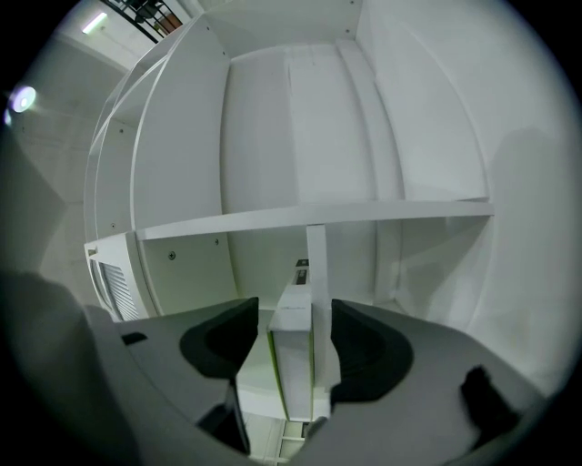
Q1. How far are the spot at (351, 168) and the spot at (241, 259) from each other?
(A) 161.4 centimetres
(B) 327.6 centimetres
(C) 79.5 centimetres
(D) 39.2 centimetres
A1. (D) 39.2 centimetres

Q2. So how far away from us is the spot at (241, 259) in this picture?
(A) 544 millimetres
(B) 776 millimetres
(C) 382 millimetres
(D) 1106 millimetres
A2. (C) 382 millimetres

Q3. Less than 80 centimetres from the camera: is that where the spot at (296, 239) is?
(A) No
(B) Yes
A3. (B) Yes

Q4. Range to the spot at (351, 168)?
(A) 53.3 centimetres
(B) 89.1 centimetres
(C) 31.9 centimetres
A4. (C) 31.9 centimetres

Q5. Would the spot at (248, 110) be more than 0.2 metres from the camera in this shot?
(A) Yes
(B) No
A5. (A) Yes

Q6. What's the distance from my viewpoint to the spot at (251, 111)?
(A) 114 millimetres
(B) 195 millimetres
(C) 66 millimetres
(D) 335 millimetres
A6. (D) 335 millimetres

